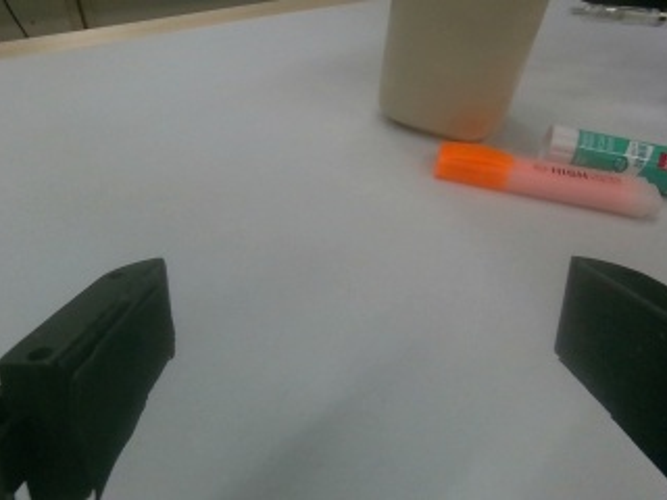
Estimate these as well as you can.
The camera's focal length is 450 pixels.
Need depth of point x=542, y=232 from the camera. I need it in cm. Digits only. 23.6
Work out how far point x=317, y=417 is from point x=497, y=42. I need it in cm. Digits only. 21.0
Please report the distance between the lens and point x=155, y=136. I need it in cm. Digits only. 27.4
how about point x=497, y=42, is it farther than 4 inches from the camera yes
